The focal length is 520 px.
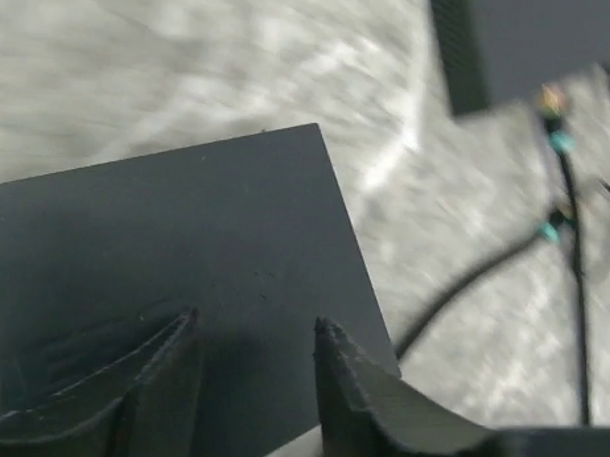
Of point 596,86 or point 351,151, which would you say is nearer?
point 351,151

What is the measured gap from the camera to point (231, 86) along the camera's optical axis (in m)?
0.200

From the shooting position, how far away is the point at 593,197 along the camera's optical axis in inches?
14.07

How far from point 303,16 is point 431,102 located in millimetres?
82

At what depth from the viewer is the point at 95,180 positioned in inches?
5.40

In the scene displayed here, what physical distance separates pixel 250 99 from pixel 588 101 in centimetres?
25.5

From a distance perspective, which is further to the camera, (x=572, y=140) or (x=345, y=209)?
(x=572, y=140)

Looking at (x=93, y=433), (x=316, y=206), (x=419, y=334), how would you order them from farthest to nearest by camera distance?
(x=419, y=334)
(x=316, y=206)
(x=93, y=433)

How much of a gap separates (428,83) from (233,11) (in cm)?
10.9

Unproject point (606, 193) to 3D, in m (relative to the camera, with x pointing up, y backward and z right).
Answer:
(0.024, -0.368, 0.208)

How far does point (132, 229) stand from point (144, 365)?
0.167ft

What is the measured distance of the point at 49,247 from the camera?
126mm

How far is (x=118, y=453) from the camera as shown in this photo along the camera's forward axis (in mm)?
69

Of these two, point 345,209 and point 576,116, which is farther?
point 576,116

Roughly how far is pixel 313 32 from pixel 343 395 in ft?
0.573

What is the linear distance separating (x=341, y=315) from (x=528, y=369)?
0.655ft

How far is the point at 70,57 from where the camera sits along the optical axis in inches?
6.55

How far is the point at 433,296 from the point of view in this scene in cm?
26.6

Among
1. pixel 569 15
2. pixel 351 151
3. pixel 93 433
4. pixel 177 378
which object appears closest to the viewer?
pixel 93 433

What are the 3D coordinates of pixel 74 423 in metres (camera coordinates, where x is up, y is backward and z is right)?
(-0.027, -0.069, -0.033)

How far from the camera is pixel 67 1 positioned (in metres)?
0.166

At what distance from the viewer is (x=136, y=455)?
77mm

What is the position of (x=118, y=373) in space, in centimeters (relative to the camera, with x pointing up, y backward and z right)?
(-2.7, -9.5, -3.5)
